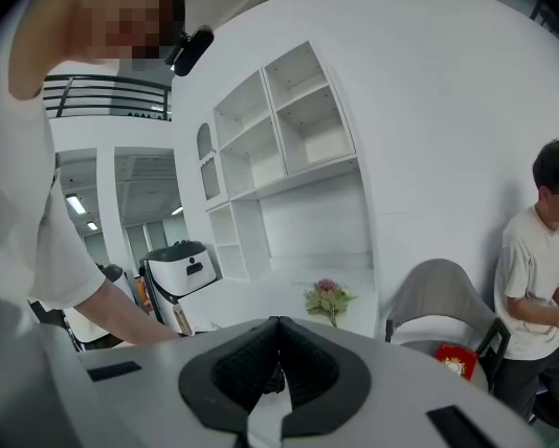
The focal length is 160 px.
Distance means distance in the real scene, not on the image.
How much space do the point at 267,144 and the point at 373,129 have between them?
613mm

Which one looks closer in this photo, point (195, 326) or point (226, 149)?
point (195, 326)

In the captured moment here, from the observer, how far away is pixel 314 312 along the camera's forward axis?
0.479m

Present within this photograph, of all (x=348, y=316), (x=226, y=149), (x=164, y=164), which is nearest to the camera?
(x=348, y=316)

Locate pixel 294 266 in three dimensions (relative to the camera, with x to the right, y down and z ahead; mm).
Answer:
(100, 276, 999)

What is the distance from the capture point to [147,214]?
4317 mm

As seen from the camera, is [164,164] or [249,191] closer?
[249,191]

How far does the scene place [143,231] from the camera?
4980 mm

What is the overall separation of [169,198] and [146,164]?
7.366ft

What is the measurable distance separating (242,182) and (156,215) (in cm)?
548.9

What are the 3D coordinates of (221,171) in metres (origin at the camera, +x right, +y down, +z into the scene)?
(-0.340, -0.315, 0.886)

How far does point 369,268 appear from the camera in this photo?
717mm

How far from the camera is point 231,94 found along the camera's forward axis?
797mm

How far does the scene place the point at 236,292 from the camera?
31.84 inches

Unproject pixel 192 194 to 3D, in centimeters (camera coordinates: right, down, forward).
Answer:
(-97.7, -34.7, 163.7)

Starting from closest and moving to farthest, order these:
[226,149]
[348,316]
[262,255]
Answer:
[348,316]
[226,149]
[262,255]

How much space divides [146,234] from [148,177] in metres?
3.829

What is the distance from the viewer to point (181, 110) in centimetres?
163.8

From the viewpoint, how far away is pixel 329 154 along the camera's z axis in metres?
0.779

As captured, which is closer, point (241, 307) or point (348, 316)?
point (348, 316)

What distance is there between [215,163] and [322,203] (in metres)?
0.685

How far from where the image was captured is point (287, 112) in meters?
0.663

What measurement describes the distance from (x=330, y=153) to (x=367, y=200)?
398mm
